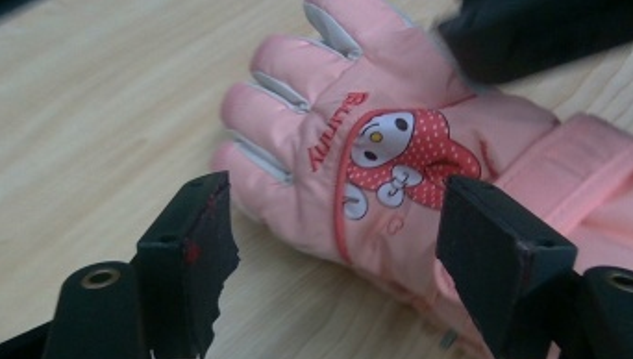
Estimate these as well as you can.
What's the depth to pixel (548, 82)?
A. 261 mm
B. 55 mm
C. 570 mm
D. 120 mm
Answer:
A. 261 mm
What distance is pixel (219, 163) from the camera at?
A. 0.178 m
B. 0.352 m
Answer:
A. 0.178 m
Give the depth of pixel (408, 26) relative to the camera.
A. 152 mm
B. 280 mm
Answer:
A. 152 mm
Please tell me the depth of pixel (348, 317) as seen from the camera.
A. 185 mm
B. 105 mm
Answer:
A. 185 mm
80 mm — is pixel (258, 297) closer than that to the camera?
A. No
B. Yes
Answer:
A. No
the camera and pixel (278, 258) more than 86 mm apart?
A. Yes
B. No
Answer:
A. Yes
